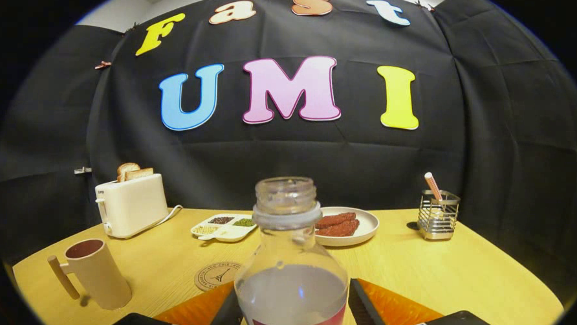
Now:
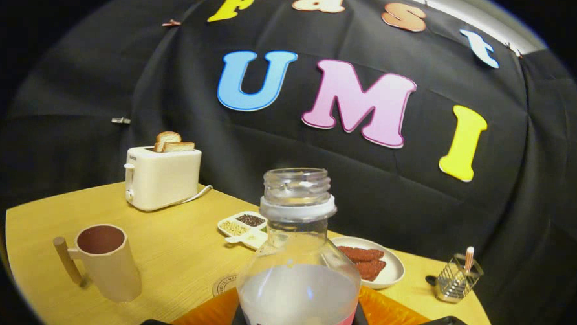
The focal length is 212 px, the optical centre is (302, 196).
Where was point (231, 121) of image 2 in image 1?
[182, 141]
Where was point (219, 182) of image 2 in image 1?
[187, 200]
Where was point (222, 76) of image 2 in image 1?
[162, 103]
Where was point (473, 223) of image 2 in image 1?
[438, 166]
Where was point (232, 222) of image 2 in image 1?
[204, 226]
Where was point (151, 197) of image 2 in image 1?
[126, 224]
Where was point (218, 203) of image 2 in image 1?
[190, 217]
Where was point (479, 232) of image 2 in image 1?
[449, 173]
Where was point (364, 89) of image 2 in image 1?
[290, 77]
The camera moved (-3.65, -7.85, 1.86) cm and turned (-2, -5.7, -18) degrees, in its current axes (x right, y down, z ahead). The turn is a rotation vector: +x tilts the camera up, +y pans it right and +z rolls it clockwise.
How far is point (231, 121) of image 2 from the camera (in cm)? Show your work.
Match in image 1: (182, 141)
Lens distortion: too large to triangulate
Depth by eye ≈ 73.4 cm
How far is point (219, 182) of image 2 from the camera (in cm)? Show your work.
Match in image 1: (187, 200)
Lens distortion: too large to triangulate
Depth by eye ≈ 79.6 cm
